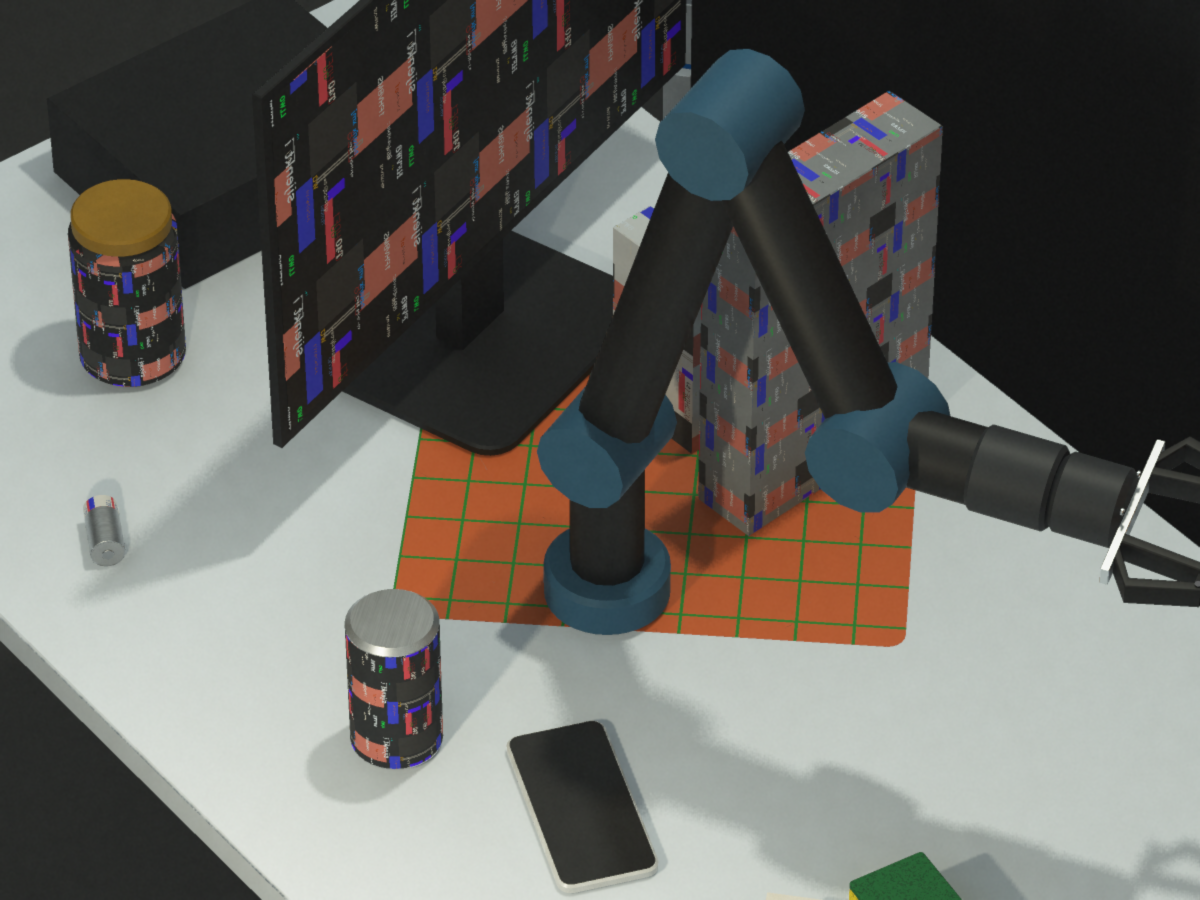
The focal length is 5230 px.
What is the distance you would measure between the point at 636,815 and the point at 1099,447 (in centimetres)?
92.4

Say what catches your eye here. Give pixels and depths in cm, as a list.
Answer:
- can (394, 678): 362.5 cm
- battery (104, 530): 383.4 cm

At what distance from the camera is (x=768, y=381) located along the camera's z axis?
148.53 inches

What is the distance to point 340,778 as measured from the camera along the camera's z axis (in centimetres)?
368.8

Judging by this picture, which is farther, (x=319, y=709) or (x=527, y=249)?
(x=527, y=249)

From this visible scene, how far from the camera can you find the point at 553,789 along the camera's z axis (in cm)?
366.8

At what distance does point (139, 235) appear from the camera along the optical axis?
153.09 inches

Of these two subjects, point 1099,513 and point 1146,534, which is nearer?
point 1099,513

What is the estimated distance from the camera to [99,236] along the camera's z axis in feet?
12.76

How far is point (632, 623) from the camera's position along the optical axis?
378.2 cm

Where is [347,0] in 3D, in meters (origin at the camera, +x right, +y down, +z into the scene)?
(-0.209, -0.372, 4.329)

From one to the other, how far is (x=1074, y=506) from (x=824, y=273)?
22.5 cm

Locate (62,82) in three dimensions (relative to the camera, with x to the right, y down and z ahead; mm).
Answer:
(-578, -395, 5630)

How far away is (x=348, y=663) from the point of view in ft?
11.96

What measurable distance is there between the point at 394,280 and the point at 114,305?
229 mm

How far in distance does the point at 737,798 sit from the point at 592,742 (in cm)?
11.2

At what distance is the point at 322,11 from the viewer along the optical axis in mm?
4319

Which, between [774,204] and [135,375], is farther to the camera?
[135,375]
